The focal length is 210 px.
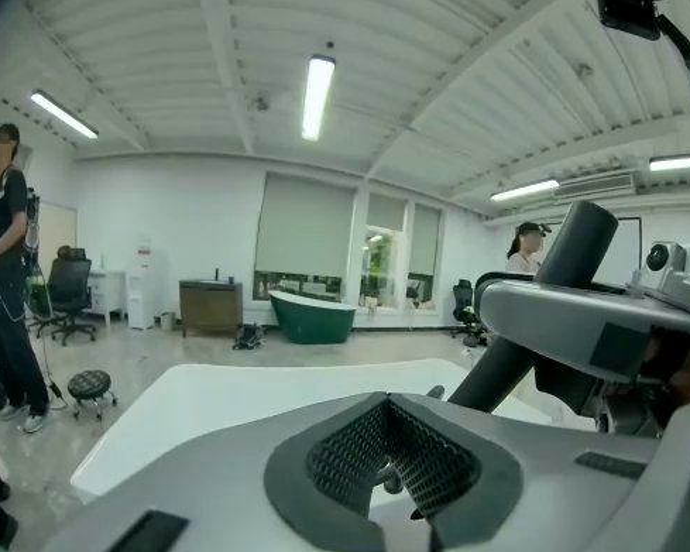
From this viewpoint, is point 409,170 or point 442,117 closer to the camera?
point 442,117

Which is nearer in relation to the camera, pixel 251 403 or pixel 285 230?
pixel 251 403

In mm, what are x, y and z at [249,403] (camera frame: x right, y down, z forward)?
(-439, 546, 835)

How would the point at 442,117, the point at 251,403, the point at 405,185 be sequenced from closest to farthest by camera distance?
1. the point at 251,403
2. the point at 442,117
3. the point at 405,185

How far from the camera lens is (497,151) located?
2179 millimetres

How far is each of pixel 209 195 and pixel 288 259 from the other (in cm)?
158.9

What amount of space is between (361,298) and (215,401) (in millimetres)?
3101

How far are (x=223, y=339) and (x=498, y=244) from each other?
212.54 inches

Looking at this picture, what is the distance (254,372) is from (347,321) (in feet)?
7.01

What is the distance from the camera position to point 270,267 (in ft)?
11.19

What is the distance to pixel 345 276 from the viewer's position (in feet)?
12.07

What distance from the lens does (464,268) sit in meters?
4.05

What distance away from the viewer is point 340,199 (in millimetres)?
3591

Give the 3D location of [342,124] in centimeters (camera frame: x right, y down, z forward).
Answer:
(-8.9, -188.5, 240.9)

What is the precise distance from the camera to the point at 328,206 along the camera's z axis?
11.648 ft

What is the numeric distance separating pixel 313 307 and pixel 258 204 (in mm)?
1858

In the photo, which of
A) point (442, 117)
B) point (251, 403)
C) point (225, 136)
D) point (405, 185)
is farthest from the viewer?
point (405, 185)

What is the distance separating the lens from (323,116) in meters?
2.27

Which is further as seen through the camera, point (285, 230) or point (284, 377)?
point (285, 230)

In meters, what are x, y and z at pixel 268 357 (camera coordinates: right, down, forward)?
(-0.883, 0.912, 2.314)

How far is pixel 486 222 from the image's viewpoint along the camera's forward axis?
13.228ft

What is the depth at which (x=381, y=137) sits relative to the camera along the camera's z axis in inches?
100.74

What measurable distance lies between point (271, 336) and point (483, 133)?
3.80 metres
